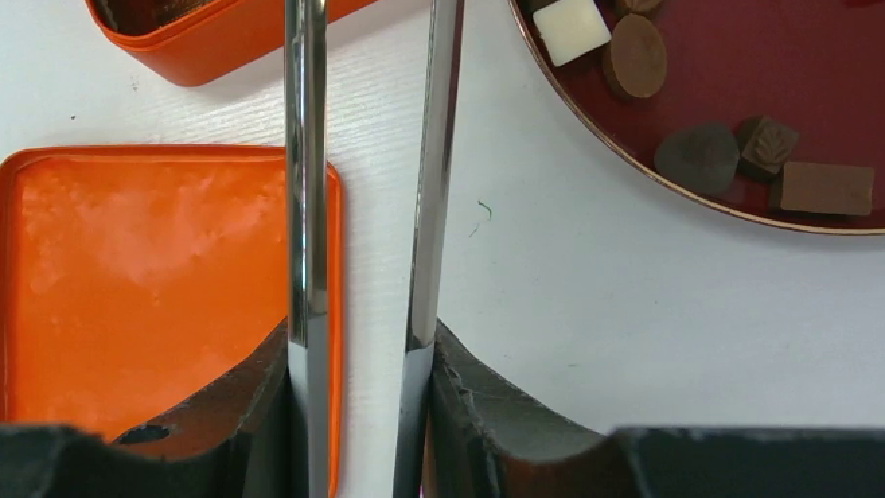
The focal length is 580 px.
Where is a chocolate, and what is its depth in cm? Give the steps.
Position in the image: (815, 187)
Edge pixels: (820, 212), (824, 164)
Span in the image = √((824 − 820)² + (212 − 164)²) = 48 px
Real span ≈ 2.1 cm
Depth = focal length × real span ÷ span in the image = 580 × 2.1 ÷ 48 = 25.4 cm
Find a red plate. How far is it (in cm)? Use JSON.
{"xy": [811, 53], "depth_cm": 26.8}
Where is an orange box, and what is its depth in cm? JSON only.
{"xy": [229, 32], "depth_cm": 26.8}
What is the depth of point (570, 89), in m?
0.274
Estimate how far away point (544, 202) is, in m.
0.285
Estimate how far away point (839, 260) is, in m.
0.269
